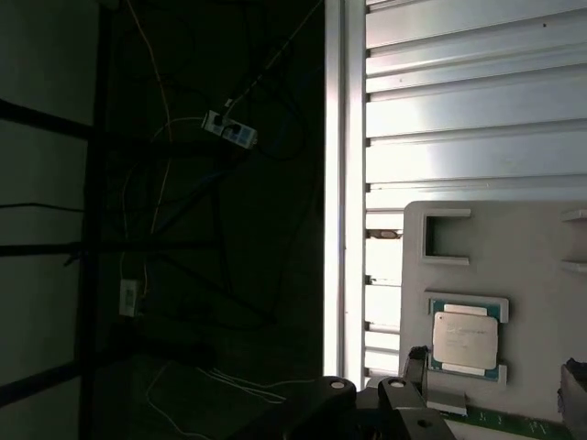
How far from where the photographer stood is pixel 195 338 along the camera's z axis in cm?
137.1

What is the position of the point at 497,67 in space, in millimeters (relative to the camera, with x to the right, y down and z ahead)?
(151, -117, 264)

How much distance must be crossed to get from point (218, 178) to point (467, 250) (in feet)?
3.882

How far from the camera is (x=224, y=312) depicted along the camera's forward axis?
1.318 m

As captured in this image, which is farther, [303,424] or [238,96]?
[238,96]

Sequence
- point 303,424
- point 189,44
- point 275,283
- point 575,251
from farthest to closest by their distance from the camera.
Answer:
point 189,44, point 275,283, point 575,251, point 303,424

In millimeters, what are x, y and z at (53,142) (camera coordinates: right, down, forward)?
(-892, -317, 1348)

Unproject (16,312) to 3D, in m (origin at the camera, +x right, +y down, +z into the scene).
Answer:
(-0.983, 0.304, 1.282)

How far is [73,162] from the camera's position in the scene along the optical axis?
1416 millimetres

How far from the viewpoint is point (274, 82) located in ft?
4.142

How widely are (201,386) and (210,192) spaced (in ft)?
2.390

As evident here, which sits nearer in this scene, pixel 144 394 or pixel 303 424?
pixel 303 424

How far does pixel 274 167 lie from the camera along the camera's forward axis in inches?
49.26

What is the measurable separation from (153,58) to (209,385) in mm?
1352

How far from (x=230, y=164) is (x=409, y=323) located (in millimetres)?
1144

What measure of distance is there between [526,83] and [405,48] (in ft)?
0.308

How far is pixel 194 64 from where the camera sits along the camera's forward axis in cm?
142.6

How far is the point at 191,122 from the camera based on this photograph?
56.30 inches

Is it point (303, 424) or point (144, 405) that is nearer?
point (303, 424)

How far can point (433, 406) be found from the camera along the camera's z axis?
0.258m

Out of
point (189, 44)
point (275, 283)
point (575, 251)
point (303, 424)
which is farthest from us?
point (189, 44)

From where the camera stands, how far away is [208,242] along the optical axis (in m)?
1.363

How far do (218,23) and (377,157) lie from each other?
1346 millimetres
